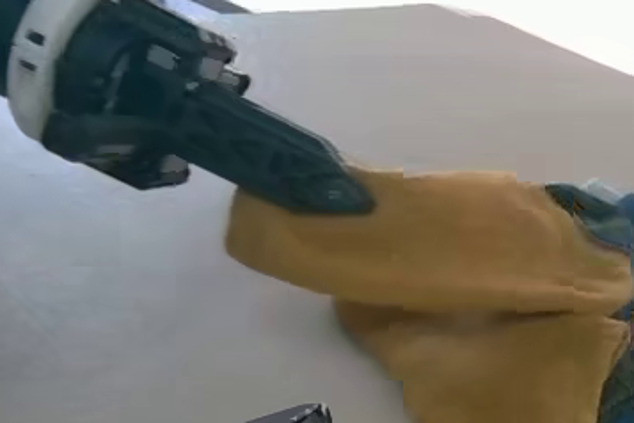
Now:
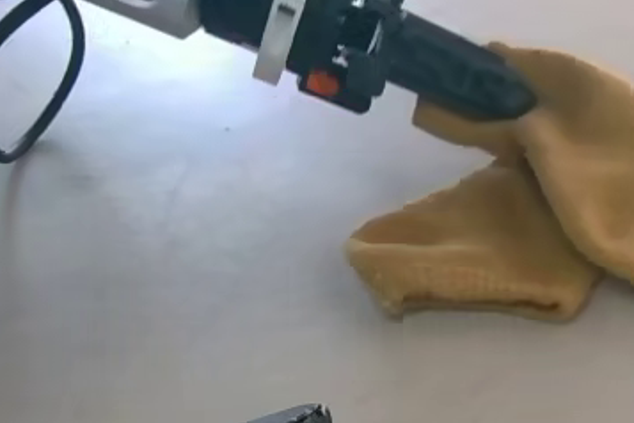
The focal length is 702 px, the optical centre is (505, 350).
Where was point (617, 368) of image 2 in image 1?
[382, 415]
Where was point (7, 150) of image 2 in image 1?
out of view
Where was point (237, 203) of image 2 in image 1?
[50, 255]
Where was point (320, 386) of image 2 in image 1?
out of view
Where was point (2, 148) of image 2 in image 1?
out of view
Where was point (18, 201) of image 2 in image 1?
out of view
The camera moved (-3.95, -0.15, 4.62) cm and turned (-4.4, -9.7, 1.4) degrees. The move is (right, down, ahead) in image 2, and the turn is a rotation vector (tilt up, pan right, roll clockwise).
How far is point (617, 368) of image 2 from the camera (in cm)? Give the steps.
Same point in image 1: (382, 415)
Lens distortion: small
With the camera's turn undone = (382, 415) rotated by (4.4, 9.7, -1.4) degrees = (503, 362)
Parallax in x = 503 − 617 = -114 px
Pixels from centre = 503 − 505 = -2 px
Depth = (focal length × move right − pixels from centre × move ahead) / parallax = (702 × (-3.95) − (-2) × 4.62) / (-114) = (-2772.9 − (-9.24)) / (-114) = -2763.66 / (-114) = 24.2 cm
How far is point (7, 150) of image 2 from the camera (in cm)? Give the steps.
Same point in image 1: out of view, so can't triangulate
Depth ≈ 33.1 cm
